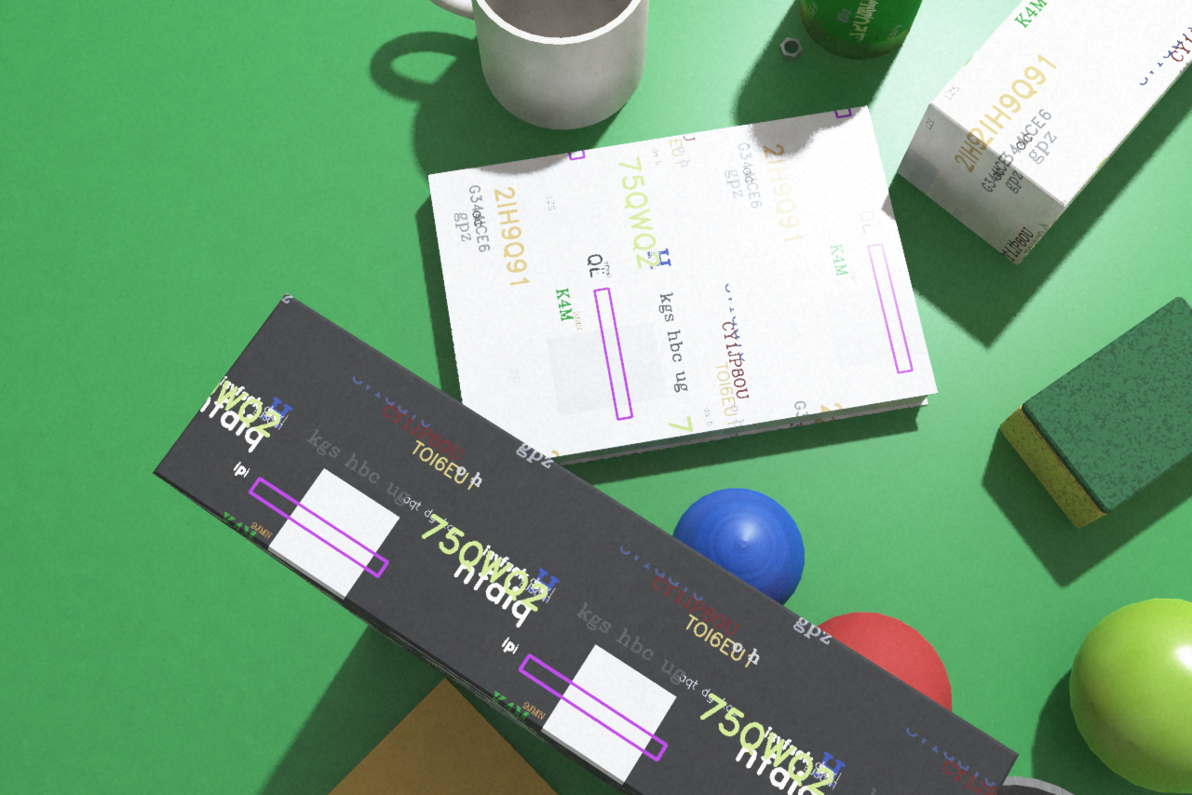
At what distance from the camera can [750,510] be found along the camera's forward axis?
1.883 ft

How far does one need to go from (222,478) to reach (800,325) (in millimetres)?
363

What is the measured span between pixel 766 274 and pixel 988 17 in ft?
0.60

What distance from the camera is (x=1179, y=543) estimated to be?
623 mm

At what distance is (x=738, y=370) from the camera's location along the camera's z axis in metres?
0.62

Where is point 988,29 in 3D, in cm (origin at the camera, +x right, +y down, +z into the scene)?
(19.3, -18.1, 69.1)

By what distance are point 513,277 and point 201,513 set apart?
174 mm

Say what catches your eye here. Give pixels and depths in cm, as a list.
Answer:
- box [548,587]: 30.9 cm
- nut [790,55]: 68.2 cm

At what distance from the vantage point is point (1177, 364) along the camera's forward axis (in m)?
0.60

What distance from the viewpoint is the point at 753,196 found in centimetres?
64.6

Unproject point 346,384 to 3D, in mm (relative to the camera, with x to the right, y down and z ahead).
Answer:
(-57, -3, 321)

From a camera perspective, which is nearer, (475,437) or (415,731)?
(475,437)

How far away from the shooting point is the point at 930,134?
0.62 meters

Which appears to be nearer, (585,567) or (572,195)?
(585,567)

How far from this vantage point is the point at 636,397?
621 mm

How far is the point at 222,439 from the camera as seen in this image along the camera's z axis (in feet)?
1.04

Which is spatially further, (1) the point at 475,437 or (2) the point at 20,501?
(2) the point at 20,501

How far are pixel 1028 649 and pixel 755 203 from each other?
0.759 ft
